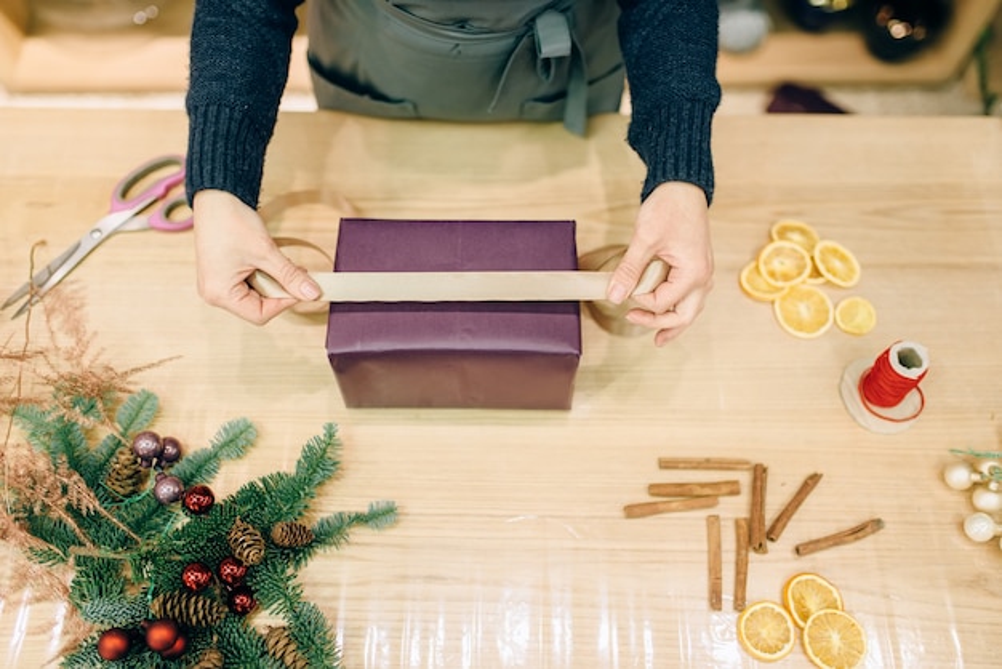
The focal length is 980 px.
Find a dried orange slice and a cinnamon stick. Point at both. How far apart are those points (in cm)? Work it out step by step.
Dried orange slice: at (804, 311), depth ≈ 90.1 cm
Cinnamon stick: at (841, 536), depth ≈ 82.0 cm
Difference across the image ≈ 19.0 cm
Depth difference = 90.1 - 82.0 = 8.1 cm
Straight-line distance = sqrt(difference across the image^2 + depth difference^2) = sqrt(19.0^2 + 8.1^2) = 20.7 cm
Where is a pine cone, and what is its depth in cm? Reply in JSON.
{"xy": [188, 608], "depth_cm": 74.2}
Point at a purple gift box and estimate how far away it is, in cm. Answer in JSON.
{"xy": [455, 330], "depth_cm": 77.0}
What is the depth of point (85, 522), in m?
0.79
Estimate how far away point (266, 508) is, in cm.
79.9
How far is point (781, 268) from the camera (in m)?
0.92
